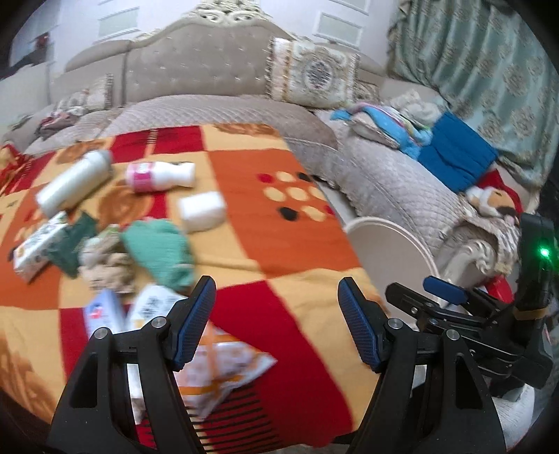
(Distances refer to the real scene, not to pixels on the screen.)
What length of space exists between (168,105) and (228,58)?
56.8cm

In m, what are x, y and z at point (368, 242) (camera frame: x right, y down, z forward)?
(0.225, 0.036, 0.494)

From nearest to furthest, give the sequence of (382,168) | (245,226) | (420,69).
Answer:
(245,226), (382,168), (420,69)

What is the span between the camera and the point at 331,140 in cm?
117.1

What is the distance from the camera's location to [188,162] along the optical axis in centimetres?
38.7

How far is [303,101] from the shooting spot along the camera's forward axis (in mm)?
1337

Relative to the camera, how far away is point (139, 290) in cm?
19.6

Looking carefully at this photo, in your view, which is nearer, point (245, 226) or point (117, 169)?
point (245, 226)

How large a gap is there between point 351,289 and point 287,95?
60.02 inches

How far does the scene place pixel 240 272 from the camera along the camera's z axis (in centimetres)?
23.7

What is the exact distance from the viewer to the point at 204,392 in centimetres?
11.8

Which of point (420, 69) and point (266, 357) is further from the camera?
point (420, 69)

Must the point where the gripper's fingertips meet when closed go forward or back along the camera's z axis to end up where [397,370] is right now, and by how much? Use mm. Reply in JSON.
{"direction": "back", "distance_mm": 81}

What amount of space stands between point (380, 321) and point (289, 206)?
0.267 metres

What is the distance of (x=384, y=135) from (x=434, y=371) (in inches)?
44.81

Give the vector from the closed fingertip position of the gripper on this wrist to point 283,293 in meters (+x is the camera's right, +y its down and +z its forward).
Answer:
(0.007, 0.036, 0.096)

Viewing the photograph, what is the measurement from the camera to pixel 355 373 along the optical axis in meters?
0.169

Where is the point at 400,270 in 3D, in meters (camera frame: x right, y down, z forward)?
(0.321, 0.110, 0.482)

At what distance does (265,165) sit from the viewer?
412 millimetres

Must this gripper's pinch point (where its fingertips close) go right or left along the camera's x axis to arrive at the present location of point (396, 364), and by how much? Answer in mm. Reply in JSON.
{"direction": "right", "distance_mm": 39}

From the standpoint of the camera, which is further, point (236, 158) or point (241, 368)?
point (236, 158)

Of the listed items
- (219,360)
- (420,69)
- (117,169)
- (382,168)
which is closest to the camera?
(219,360)

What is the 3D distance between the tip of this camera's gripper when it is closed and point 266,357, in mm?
68

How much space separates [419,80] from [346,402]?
6.841 feet

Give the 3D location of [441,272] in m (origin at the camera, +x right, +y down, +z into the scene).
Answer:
(0.606, 0.163, 0.608)

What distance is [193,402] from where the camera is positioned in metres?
0.112

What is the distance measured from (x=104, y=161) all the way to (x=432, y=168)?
1.287 m
